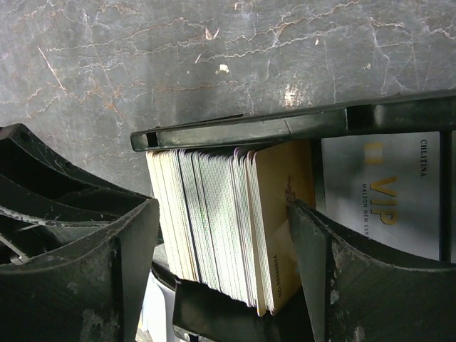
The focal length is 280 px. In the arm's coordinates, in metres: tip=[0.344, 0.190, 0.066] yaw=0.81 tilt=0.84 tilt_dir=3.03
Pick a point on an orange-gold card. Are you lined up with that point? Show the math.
Orange-gold card: at (281, 185)
Where the gripper would land if lowered vertically: (222, 204)
Gap right in the image ≈ 0.027 m
Gap up in the image ≈ 0.011 m
Image right, in the arm's axes = (cos(yaw), sin(yaw)) = (cos(0.81), sin(0.81)) = (0.689, 0.724)
Image up, in the arm's axes = (-sin(yaw), cos(yaw)) = (-0.724, 0.689)
Move = gap right · image right + gap up · image up = 0.027 · (0.689, 0.724) + 0.011 · (-0.724, 0.689) = (0.011, 0.027) m
New position = tip + move = (0.344, 0.190) + (0.011, 0.027) = (0.355, 0.217) m
Distance to move = √(0.011² + 0.027²) = 0.029 m
Lined up (within 0.02 m)? 0.029 ≥ 0.02, so no
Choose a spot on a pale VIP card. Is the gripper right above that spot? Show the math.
Pale VIP card: at (385, 192)
Where the gripper would land if lowered vertically: (222, 204)
Gap right in the image ≈ 0.072 m
Gap up in the image ≈ 0.007 m
Image right, in the arm's axes = (cos(yaw), sin(yaw)) = (cos(0.81), sin(0.81)) = (0.689, 0.724)
Image up, in the arm's axes = (-sin(yaw), cos(yaw)) = (-0.724, 0.689)
Move = gap right · image right + gap up · image up = 0.072 · (0.689, 0.724) + 0.007 · (-0.724, 0.689) = (0.045, 0.057) m
New position = tip + move = (0.344, 0.190) + (0.045, 0.057) = (0.389, 0.247) m
Distance to move = √(0.045² + 0.057²) = 0.073 m
Lined up (within 0.02 m)? 0.073 ≥ 0.02, so no
